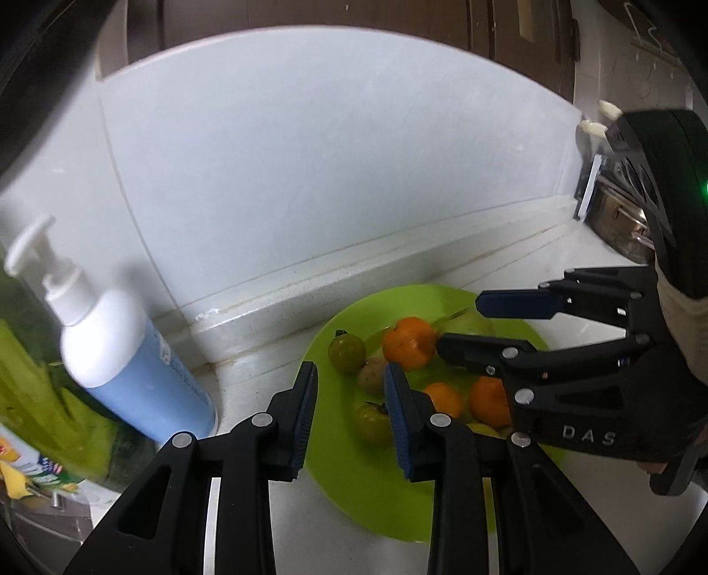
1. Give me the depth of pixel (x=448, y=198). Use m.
0.254m
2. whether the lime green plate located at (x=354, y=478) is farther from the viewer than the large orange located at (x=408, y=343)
no
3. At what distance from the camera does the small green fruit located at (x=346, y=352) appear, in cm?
19.3cm
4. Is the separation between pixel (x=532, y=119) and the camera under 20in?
yes
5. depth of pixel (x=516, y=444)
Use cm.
6.1cm
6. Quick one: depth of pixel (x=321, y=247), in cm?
22.2cm
